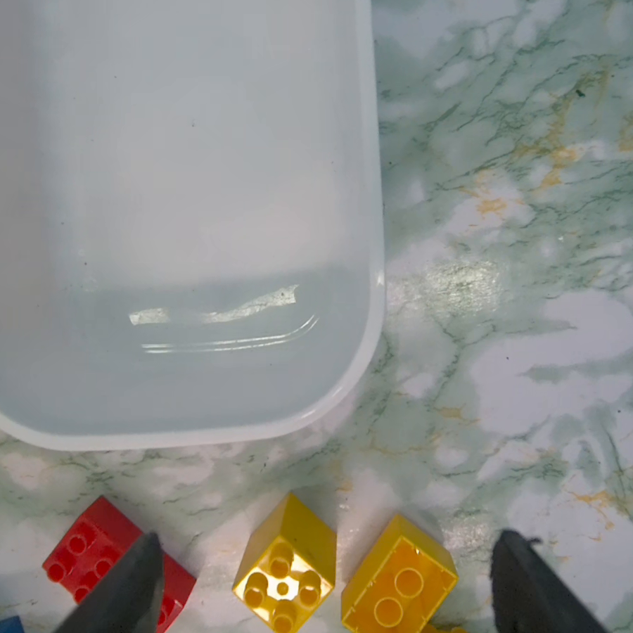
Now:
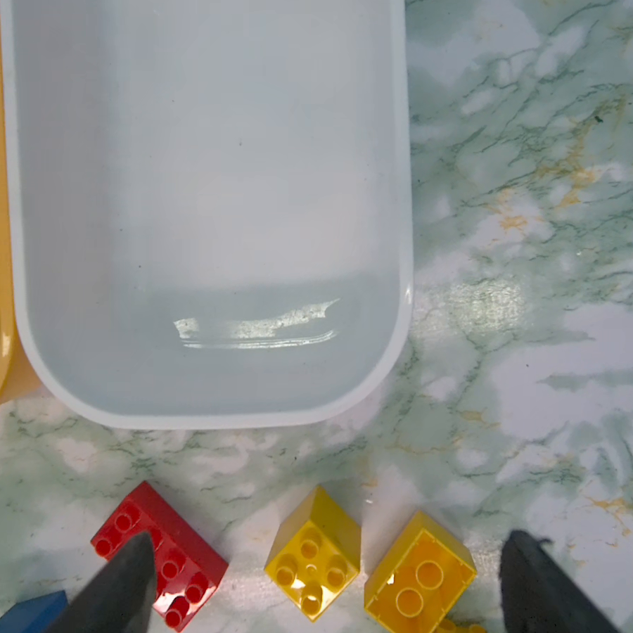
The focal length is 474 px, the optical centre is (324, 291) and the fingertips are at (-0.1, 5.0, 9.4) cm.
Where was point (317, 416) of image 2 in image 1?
[286, 427]
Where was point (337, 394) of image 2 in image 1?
[307, 402]
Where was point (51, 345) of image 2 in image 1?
out of view
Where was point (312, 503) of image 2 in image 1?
[283, 512]
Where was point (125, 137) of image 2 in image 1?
[61, 118]
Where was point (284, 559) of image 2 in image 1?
[253, 578]
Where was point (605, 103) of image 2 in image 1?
[587, 75]
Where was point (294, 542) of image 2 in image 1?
[264, 559]
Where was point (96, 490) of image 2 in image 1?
[48, 508]
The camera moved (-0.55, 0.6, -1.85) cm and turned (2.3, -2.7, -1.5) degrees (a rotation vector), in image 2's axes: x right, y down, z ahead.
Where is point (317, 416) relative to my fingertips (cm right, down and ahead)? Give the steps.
Match in image 1: (286, 427)
Lens distortion: small
Without the rotation = (286, 427) rotated by (-2.3, 2.7, 1.5) degrees = (304, 447)
Disparity in y = 447 − 416 = 31 px
Pixels from centre = 447 − 291 = 156 px
Depth = (focal length × move down − pixels from centre × move ahead) ÷ disparity = (474 × 0.6 − 156 × (-1.85)) ÷ 31 = (284.4 − (-288.6)) ÷ 31 = 573 ÷ 31 = 18.5 cm
Right of the camera ≈ -0.3 cm
Down from the camera ≈ 4.6 cm
From the fingertips = (right, down, depth) − fingertips = (-0.3, 4.6, 18.5) − (-0.1, 5.0, 9.4) = (-0.2, -0.4, 9.1) cm
Is that point where the fingertips would close? no
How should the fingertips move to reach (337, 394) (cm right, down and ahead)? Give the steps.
Match in image 1: (307, 402)
Lens distortion: small
Without the rotation = (307, 402) rotated by (-2.3, 2.7, 1.5) degrees = (326, 422)
Disparity in y = 422 − 394 = 28 px
Pixels from centre = 422 − 291 = 131 px
Depth = (focal length × move down − pixels from centre × move ahead) ÷ disparity = (474 × 0.6 − 131 × (-1.85)) ÷ 28 = (284.4 − (-242.35)) ÷ 28 = 526.75 ÷ 28 = 18.8 cm
Right of the camera ≈ 0.5 cm
Down from the camera ≈ 3.9 cm
From the fingertips = (right, down, depth) − fingertips = (0.5, 3.9, 18.8) − (-0.1, 5.0, 9.4) = (0.6, -1.1, 9.4) cm
Is that point where the fingertips would close? no
